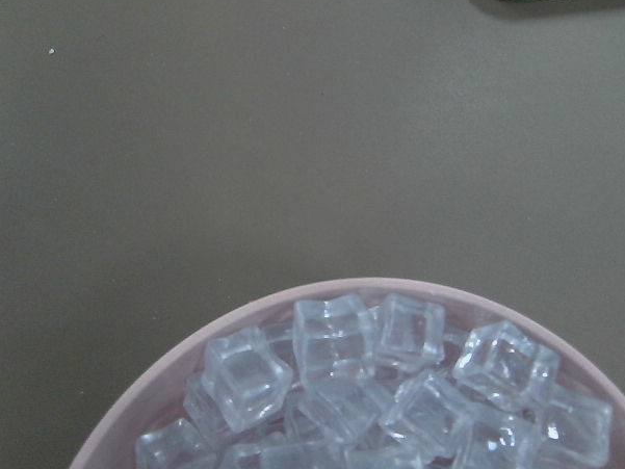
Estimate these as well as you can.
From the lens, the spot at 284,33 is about 30 centimeters away.
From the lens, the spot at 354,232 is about 26 centimeters away.
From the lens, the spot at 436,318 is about 16 centimeters away.
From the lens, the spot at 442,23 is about 31 centimeters away.
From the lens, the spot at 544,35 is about 31 centimeters away.
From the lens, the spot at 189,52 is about 29 centimeters away.
